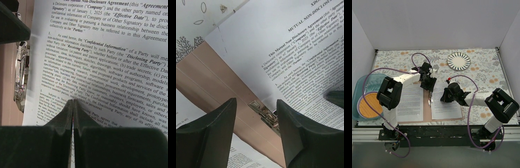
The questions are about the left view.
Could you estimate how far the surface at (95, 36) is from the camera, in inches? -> Close to 5.0 inches.
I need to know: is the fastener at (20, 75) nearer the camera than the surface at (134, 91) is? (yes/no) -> No
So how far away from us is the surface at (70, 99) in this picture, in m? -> 0.143 meters.
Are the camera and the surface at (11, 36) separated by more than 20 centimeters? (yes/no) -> No
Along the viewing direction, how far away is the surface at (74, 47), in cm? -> 13.9 centimeters, roughly.
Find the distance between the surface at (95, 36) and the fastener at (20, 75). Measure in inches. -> Around 4.3 inches.
